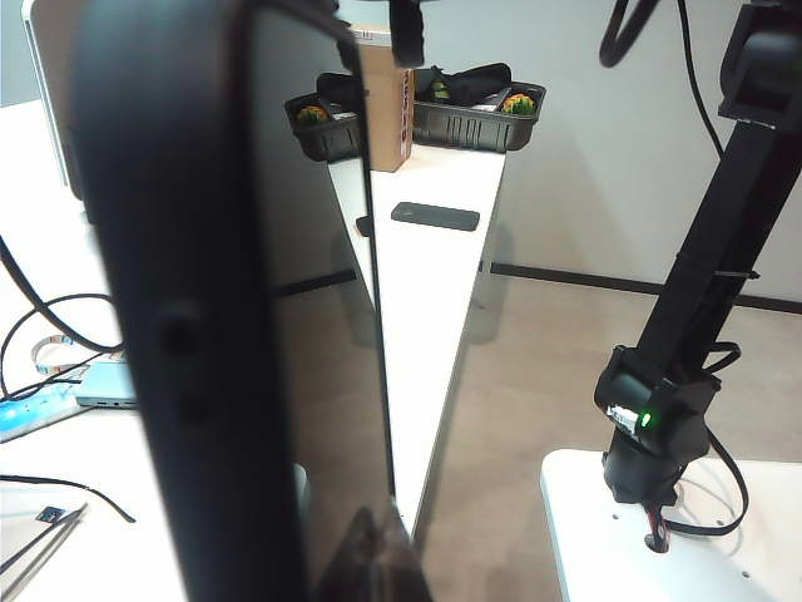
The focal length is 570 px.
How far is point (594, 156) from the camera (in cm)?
207.1
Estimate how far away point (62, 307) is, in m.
0.746
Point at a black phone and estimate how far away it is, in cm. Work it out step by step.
Pixel: (435, 216)
Edges: (393, 209), (477, 222)
Apparent size = √((477 − 393)² + (222 − 209)²) = 85 px
Real size ≈ 16.4 cm
Depth = focal length × real size / apparent size = 570 × 16.4 / 85 = 110.0 cm
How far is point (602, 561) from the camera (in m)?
0.473
